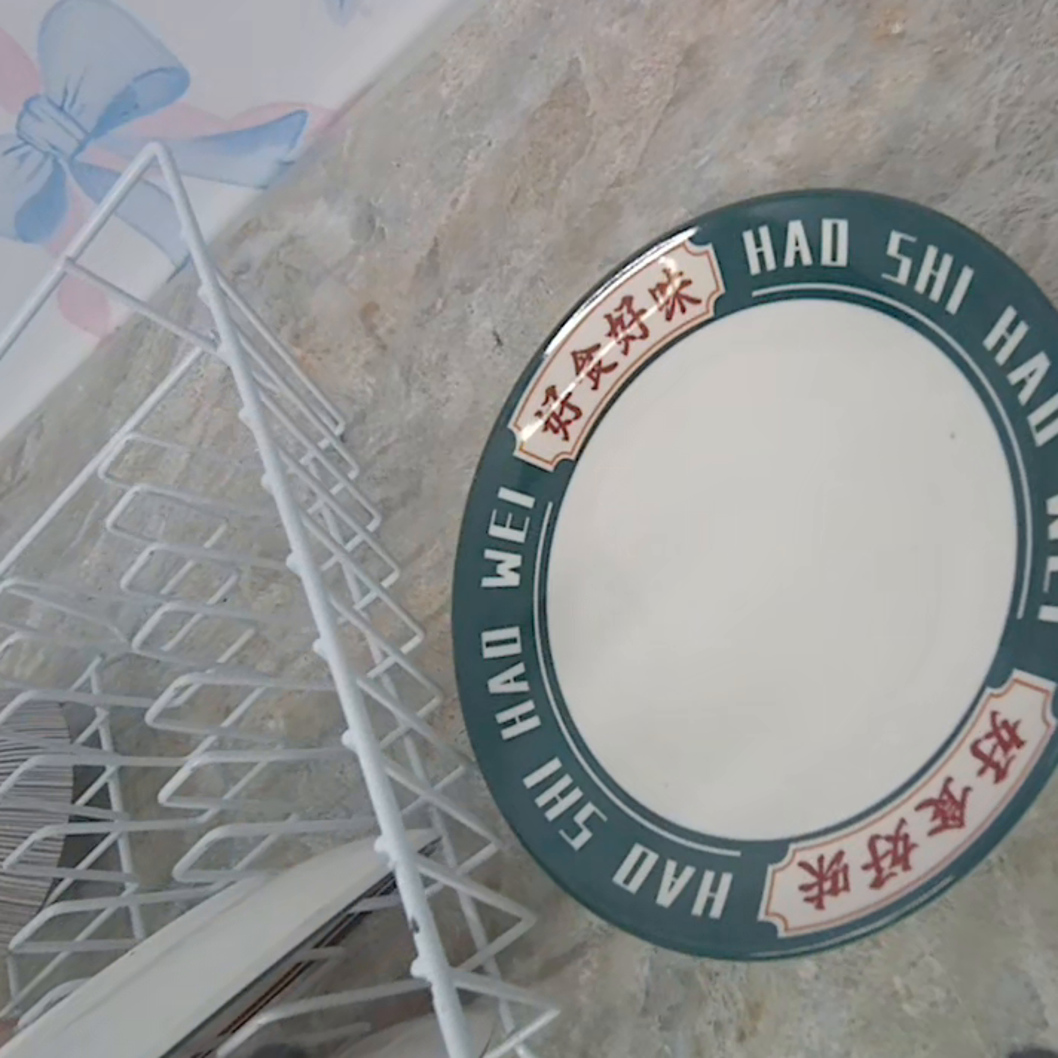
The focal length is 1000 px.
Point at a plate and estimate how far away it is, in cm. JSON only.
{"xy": [792, 522], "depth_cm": 29.2}
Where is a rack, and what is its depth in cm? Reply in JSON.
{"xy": [198, 615], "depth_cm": 43.3}
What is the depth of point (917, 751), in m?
0.247
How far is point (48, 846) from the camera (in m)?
0.409
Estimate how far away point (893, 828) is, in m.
0.241
